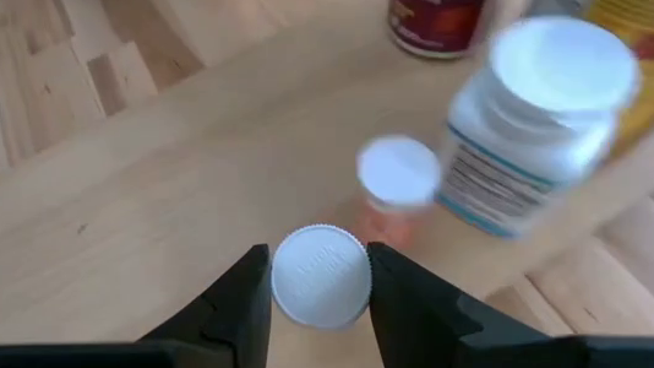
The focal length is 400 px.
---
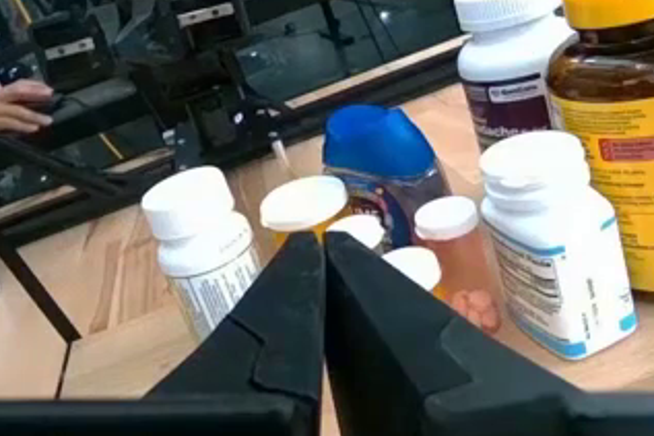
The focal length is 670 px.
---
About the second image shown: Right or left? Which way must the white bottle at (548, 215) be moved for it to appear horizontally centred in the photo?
left
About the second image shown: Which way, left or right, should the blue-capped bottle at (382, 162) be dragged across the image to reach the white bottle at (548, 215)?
right
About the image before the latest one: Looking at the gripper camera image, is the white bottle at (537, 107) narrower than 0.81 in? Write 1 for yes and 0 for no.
0
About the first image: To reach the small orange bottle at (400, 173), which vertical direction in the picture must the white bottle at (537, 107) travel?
down
